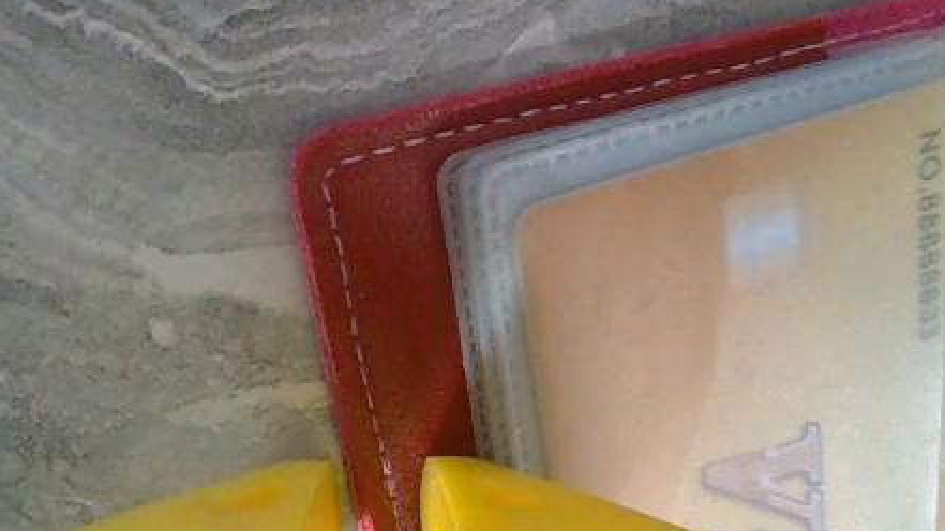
Q: How far must the end effector travel sideways and vertically to aim directly at the red card holder at <365, 178>? No need to be exact. Reply in plain English.
A: Shift it 0 centimeters to the left and 4 centimeters up.
Q: does the tan-yellow credit card at <751, 309> fall within 9 centimeters of gripper tips
A: Yes.
